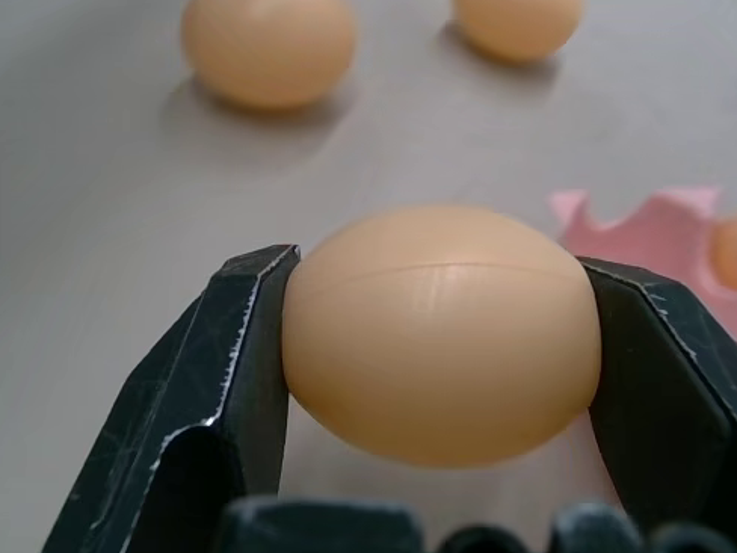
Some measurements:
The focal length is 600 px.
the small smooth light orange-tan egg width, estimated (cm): 4.4
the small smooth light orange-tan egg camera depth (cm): 7.5
